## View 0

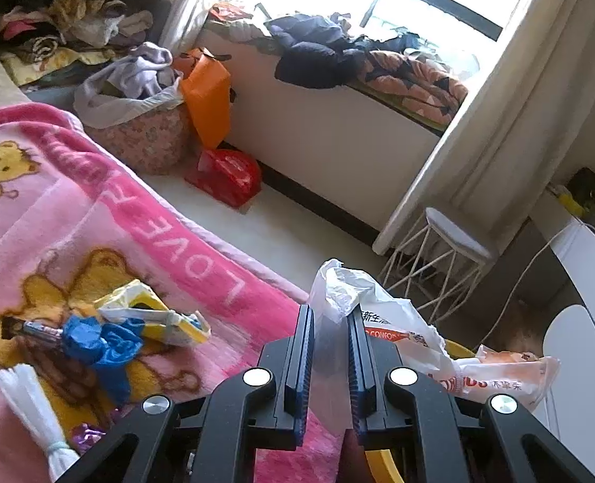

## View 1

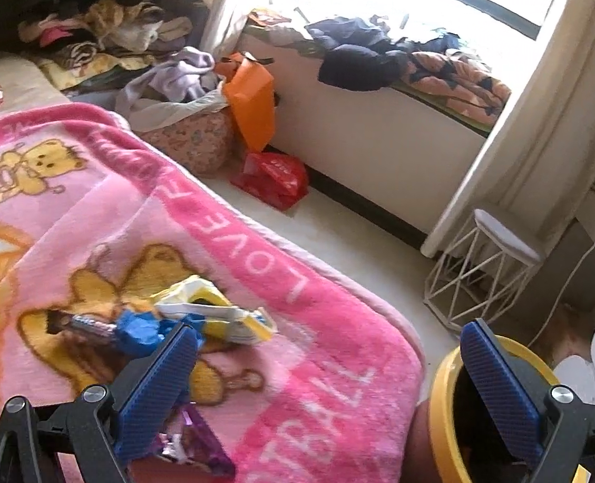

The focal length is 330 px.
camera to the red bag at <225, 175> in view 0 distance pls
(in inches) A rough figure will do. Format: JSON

{"answer_in": 56}

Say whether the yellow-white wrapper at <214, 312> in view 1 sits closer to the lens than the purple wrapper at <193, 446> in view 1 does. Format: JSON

{"answer": false}

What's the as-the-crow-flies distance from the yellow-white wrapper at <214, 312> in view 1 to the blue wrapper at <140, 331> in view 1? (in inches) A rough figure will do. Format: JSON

{"answer_in": 3}

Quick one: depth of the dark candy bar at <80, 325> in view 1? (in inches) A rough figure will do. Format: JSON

{"answer_in": 9}

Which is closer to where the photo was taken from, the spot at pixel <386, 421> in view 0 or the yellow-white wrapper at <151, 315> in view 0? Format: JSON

{"answer": "spot at pixel <386, 421> in view 0"}

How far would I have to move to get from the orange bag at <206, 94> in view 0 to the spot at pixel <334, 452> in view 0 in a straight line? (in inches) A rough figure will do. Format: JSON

{"answer_in": 54}

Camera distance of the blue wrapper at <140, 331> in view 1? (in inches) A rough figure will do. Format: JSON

{"answer_in": 9}

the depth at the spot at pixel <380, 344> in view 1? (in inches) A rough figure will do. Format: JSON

{"answer_in": 13}

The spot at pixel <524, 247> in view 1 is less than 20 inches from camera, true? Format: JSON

{"answer": false}

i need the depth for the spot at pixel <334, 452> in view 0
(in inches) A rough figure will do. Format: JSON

{"answer_in": 11}

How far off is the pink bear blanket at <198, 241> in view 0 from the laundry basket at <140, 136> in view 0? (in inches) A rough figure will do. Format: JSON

{"answer_in": 42}

